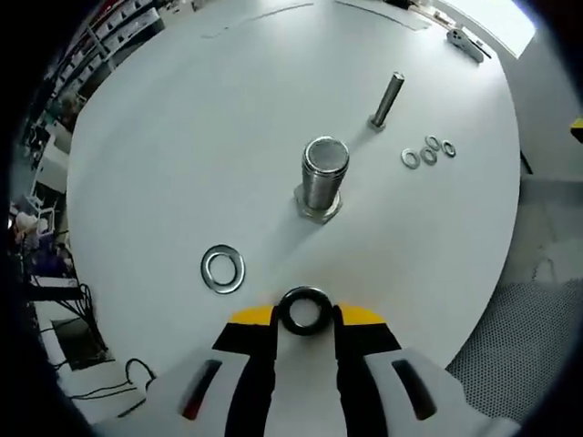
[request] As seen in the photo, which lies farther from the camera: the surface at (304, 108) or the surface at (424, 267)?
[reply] the surface at (304, 108)
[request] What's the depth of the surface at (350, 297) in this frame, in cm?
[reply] 12.7 cm
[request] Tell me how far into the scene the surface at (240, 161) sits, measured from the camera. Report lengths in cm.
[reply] 14.8 cm
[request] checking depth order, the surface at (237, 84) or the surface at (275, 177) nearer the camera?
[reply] the surface at (275, 177)
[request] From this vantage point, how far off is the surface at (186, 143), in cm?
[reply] 15.4 cm
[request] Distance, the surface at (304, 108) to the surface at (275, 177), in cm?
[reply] 7.6 cm
